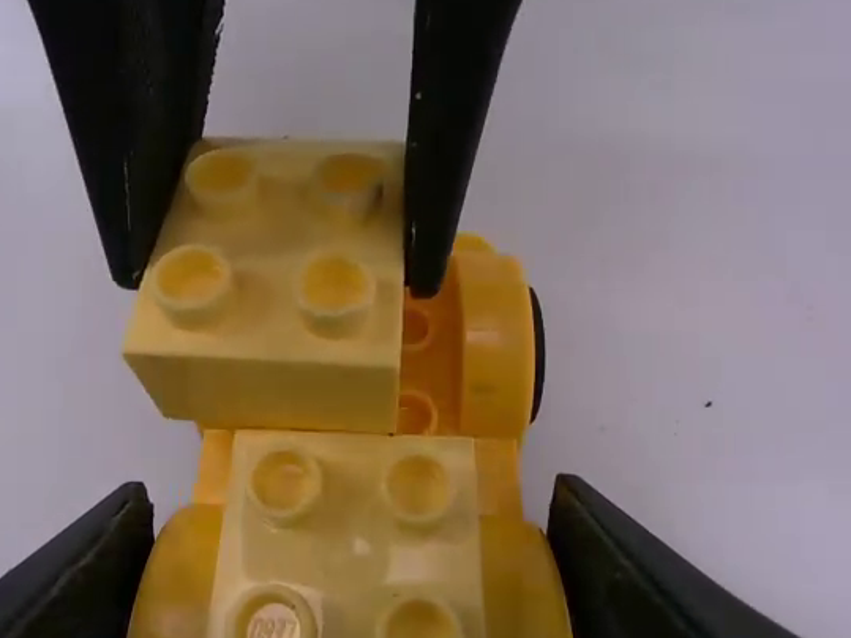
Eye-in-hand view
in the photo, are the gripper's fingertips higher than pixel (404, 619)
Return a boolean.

true

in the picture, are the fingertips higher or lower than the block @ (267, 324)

lower

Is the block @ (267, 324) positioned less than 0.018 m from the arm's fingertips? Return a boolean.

false

